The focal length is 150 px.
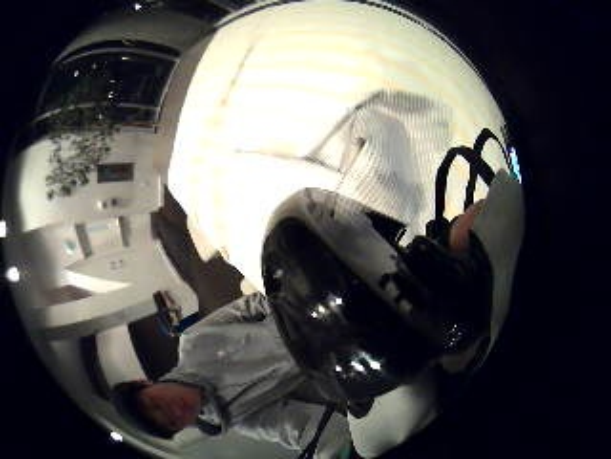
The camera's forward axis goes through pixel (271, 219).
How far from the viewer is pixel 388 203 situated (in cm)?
15.8

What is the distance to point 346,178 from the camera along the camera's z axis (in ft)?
0.599

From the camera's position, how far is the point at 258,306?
20.99 inches

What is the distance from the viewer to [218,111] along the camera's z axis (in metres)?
0.357

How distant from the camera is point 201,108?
407 mm

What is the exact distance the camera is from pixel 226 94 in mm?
333

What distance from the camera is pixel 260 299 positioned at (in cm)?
56.6

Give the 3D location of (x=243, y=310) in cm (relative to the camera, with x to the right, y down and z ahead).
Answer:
(-10.8, 35.6, 51.2)

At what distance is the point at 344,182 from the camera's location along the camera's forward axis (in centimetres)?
18.5

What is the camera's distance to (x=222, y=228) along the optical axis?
0.406 metres
